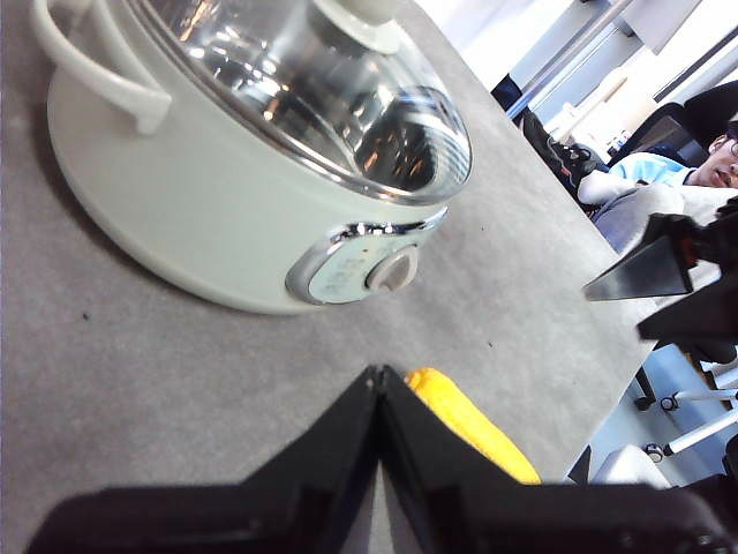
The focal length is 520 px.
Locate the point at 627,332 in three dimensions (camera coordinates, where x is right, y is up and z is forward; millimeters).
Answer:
(351, -77, 738)

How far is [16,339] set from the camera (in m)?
0.250

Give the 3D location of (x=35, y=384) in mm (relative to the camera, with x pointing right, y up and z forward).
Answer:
(-158, -50, 243)

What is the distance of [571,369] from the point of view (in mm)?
574

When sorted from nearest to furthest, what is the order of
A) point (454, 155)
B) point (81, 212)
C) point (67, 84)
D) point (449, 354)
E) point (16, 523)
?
point (16, 523), point (67, 84), point (81, 212), point (454, 155), point (449, 354)

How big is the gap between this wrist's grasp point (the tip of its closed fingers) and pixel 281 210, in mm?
147

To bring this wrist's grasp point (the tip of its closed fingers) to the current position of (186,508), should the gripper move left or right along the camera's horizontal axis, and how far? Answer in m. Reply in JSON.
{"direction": "left", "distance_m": 0.020}

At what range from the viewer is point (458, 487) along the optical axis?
6.0 centimetres

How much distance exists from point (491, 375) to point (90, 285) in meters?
0.332

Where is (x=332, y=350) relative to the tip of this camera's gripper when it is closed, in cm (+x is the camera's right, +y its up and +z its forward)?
(-3.2, -2.5, 23.9)

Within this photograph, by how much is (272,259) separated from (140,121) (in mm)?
90

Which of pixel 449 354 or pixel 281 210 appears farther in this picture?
pixel 449 354

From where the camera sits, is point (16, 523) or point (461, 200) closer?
point (16, 523)

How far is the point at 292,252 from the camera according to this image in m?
0.277

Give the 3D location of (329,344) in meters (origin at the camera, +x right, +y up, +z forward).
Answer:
(-0.035, -0.048, 0.373)

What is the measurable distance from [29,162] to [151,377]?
151 millimetres

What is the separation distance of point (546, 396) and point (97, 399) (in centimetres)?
39.7

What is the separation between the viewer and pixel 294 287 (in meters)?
0.299

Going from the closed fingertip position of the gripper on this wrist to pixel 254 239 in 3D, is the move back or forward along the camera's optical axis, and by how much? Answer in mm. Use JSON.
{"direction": "forward", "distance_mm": 137}

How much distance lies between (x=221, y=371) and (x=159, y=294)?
59 millimetres

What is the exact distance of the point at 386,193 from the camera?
26.9 centimetres

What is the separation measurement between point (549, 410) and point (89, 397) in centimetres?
39.7

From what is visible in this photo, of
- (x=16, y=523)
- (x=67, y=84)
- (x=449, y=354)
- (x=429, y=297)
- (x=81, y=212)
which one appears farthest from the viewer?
(x=429, y=297)

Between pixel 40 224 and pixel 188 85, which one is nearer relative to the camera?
pixel 188 85

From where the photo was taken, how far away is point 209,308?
0.327 meters

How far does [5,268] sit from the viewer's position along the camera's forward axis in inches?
10.46

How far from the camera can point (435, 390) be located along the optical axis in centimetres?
35.6
